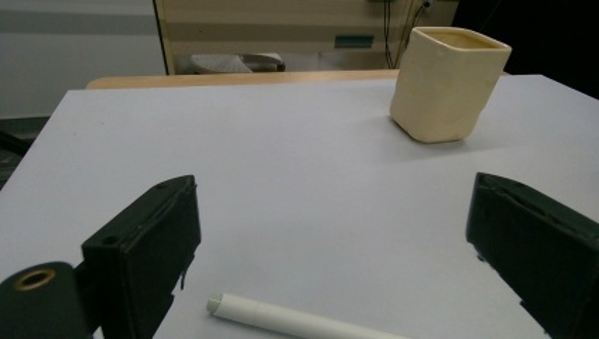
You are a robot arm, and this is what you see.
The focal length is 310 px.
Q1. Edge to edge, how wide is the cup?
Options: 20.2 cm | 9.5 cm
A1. 9.5 cm

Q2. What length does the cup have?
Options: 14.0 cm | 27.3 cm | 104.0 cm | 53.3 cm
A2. 14.0 cm

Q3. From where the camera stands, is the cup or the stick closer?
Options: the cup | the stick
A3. the stick

